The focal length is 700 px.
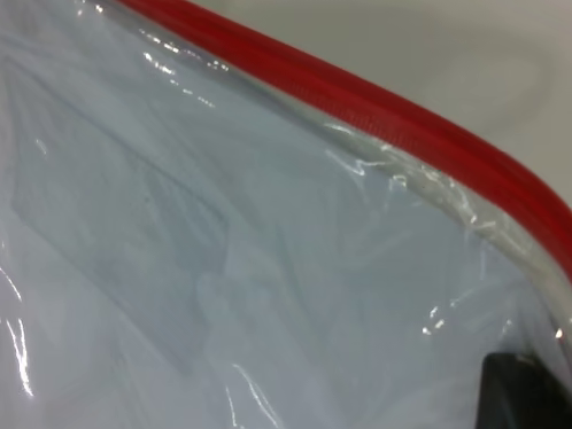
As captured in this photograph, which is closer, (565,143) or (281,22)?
(565,143)

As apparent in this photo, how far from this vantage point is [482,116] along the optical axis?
0.255 meters

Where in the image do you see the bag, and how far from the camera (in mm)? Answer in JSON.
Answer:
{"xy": [195, 252], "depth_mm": 253}

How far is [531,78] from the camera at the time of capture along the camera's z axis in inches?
9.98

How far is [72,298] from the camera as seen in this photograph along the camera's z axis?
26.5cm

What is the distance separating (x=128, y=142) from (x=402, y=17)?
116mm

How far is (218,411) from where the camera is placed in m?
0.242

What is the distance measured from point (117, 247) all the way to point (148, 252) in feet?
0.043

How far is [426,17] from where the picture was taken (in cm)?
26.9

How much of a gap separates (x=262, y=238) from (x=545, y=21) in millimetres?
129

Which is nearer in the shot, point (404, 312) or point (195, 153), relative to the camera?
point (404, 312)

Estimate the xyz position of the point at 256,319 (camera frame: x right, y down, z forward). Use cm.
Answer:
(-1.0, 3.7, 24.3)

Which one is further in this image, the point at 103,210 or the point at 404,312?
the point at 103,210

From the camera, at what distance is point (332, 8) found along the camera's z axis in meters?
0.281

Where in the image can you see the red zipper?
(392, 116)

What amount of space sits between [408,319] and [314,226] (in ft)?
0.147

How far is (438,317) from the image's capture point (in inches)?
8.67

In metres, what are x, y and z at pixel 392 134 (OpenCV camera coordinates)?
(0.036, -0.027, 0.237)

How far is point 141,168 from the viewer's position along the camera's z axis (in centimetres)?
26.4
